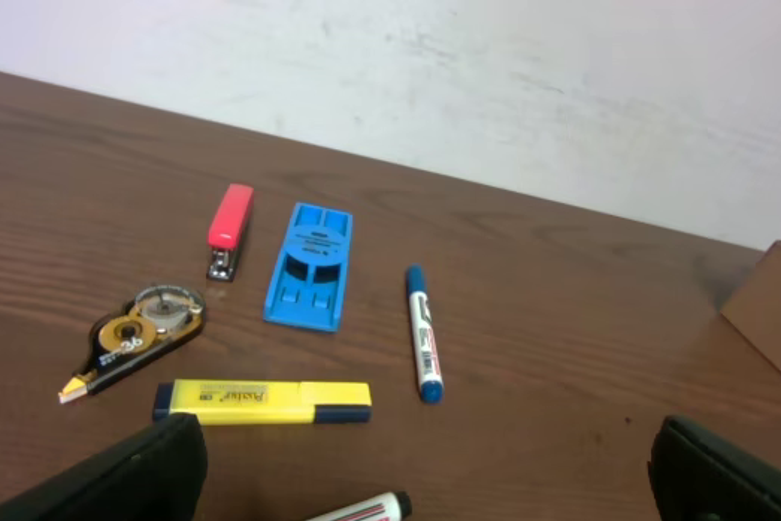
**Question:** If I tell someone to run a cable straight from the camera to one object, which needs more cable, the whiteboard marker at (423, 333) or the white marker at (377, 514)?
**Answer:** the whiteboard marker

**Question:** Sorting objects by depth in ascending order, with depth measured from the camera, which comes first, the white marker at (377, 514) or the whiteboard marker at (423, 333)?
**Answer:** the white marker

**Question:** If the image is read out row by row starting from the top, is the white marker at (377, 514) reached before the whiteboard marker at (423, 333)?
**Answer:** no

